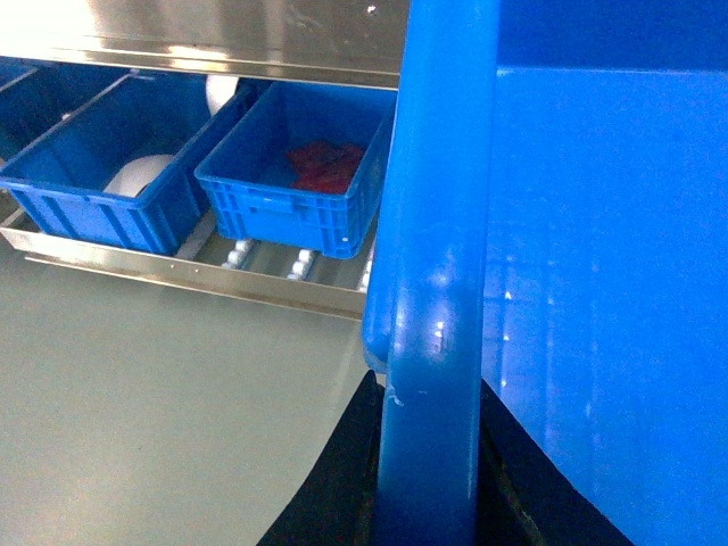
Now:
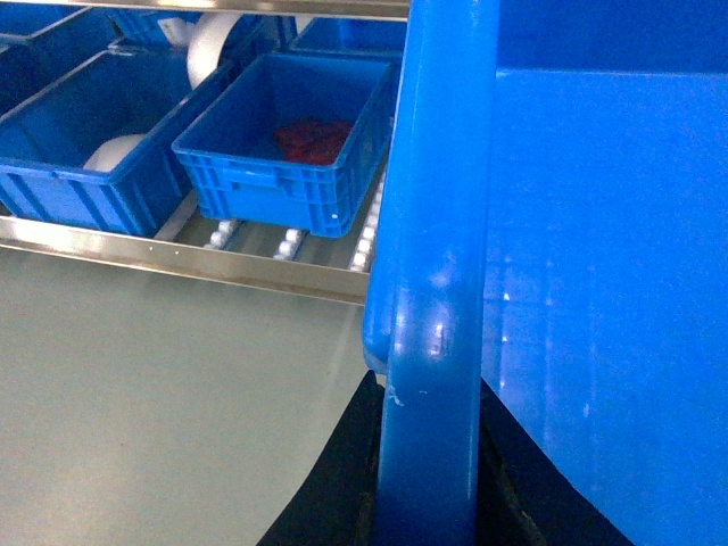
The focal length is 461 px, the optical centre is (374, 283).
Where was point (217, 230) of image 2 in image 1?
[234, 249]
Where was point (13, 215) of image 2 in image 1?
[42, 232]
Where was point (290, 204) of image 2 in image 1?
[304, 227]
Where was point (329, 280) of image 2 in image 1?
[338, 300]
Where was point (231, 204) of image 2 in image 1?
[248, 225]
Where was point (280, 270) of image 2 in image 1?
[293, 289]
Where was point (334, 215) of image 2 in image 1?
[345, 238]
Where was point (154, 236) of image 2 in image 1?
[175, 254]
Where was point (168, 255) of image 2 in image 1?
[188, 272]
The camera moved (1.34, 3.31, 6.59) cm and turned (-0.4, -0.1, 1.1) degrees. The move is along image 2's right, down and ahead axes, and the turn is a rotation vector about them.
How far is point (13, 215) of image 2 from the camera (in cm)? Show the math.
Match in image 1: (42, 232)
Lens distortion: small
With the camera's turn undone = (42, 232) rotated by (0.4, 0.1, -1.1) degrees = (42, 235)
Shift in x = 42 - 13 = 29 px
Pixels from centre = 42 - 374 = -332 px
Depth = (focal length * move right - pixels from centre * move ahead) / shift = (461 * 1.34 - (-332) * 6.59) / 29 = (617.74 - (-2187.88)) / 29 = 2805.62 / 29 = 96.7 cm
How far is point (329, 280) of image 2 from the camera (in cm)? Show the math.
Match in image 1: (338, 300)
Lens distortion: small
With the camera's turn undone = (338, 300) rotated by (0.4, 0.1, -1.1) degrees = (339, 297)
Shift in y = 297 - 280 = 17 px
Pixels from centre = 297 - 283 = 14 px
Depth = (focal length * move down - pixels from centre * move ahead) / shift = (461 * 3.31 - 14 * 6.59) / 17 = (1525.91 - 92.26) / 17 = 1433.65 / 17 = 84.3 cm
